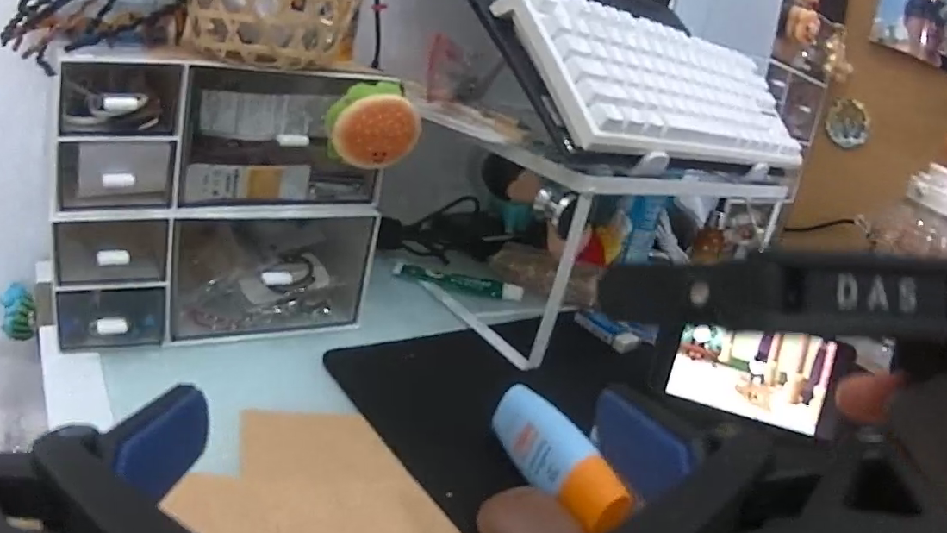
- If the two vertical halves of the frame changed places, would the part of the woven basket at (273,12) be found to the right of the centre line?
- yes
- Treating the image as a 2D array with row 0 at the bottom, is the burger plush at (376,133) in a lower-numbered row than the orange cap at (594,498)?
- no
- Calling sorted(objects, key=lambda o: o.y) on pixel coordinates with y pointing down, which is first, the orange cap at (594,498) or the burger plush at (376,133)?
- the burger plush
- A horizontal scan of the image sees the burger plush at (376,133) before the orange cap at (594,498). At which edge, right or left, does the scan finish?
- right
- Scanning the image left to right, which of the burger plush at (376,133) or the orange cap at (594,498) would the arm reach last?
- the orange cap
